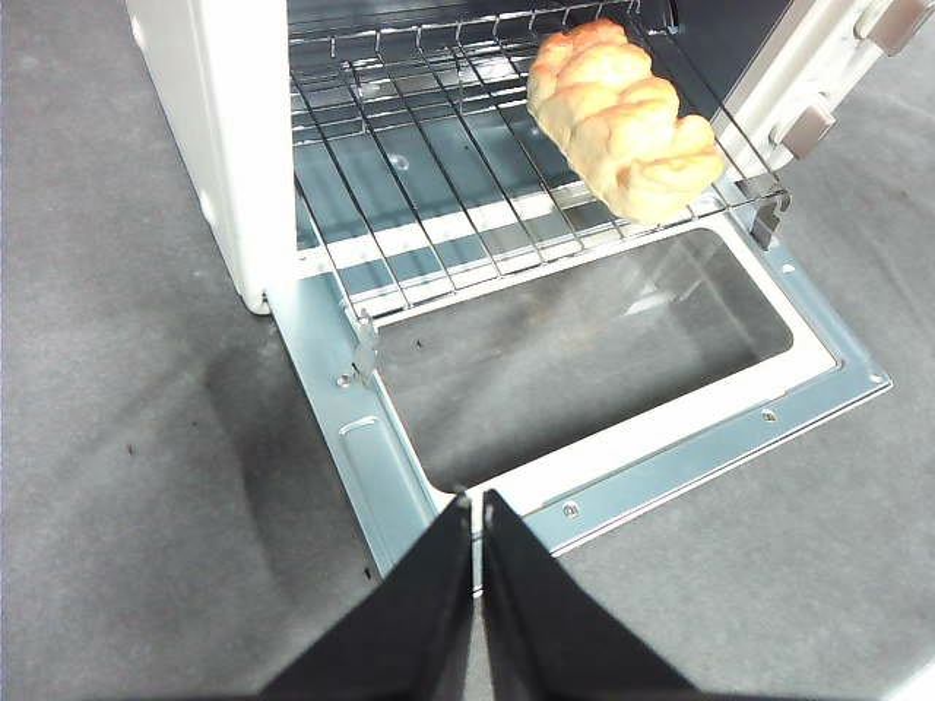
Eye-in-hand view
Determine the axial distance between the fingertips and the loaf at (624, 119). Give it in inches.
Around 8.6 in.

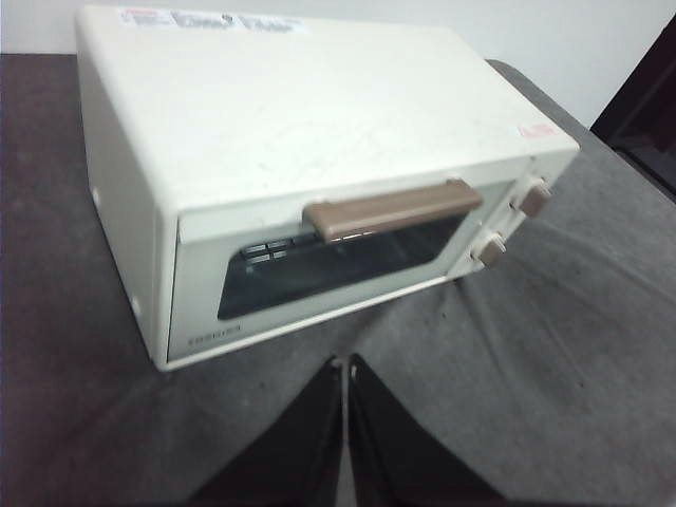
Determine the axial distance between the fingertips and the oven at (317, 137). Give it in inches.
Around 8.3 in.

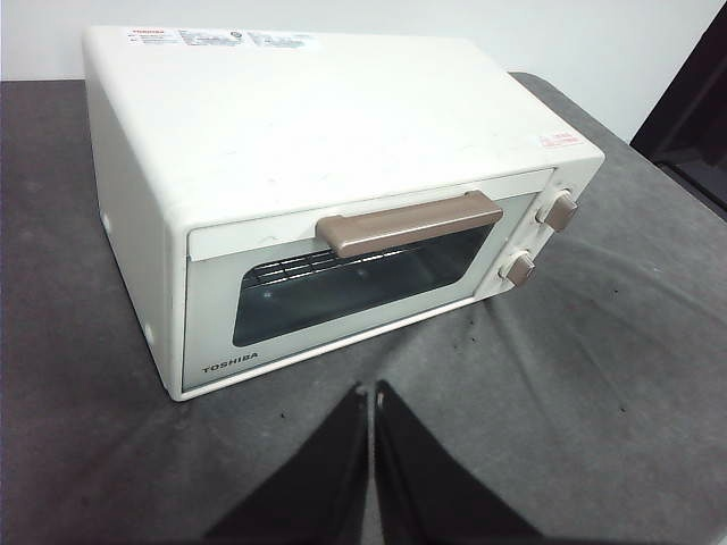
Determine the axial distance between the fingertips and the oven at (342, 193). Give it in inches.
Around 7.7 in.

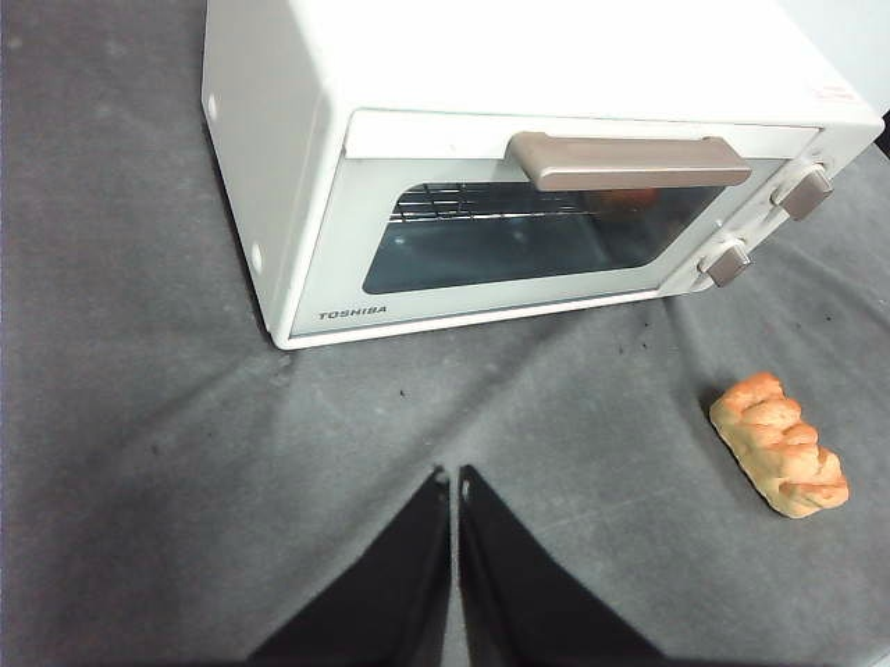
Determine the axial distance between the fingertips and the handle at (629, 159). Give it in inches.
Around 7.5 in.

